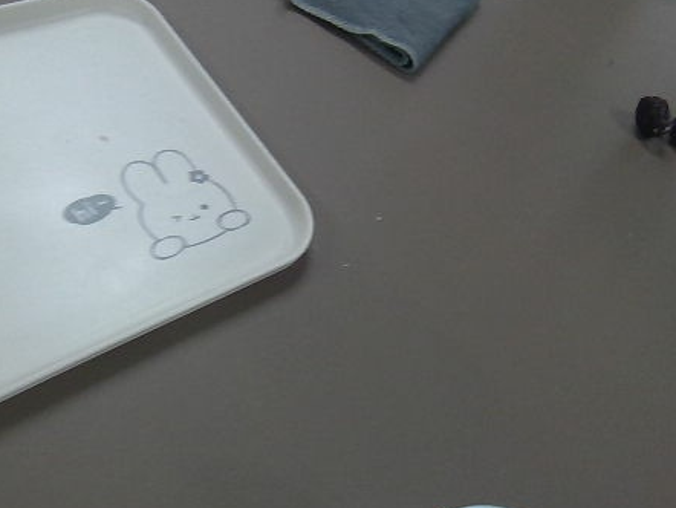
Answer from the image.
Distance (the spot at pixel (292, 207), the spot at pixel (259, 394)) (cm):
11.3
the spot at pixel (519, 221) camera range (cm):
45.3
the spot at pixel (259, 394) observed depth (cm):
33.7
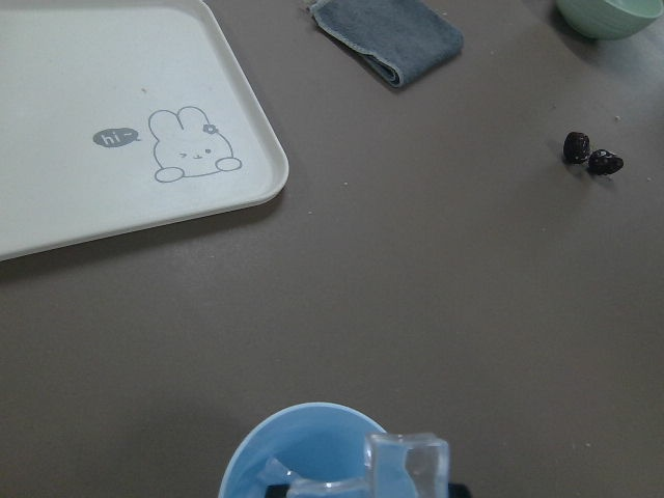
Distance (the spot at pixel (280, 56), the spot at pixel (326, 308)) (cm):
23.4
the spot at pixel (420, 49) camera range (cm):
46.1
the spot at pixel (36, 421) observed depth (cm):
23.2
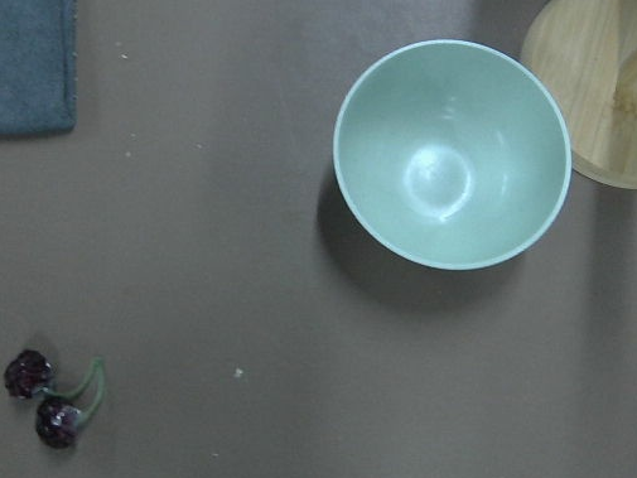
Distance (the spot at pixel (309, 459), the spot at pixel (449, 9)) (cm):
30.9
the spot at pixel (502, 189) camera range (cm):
35.8
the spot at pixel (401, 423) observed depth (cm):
35.5
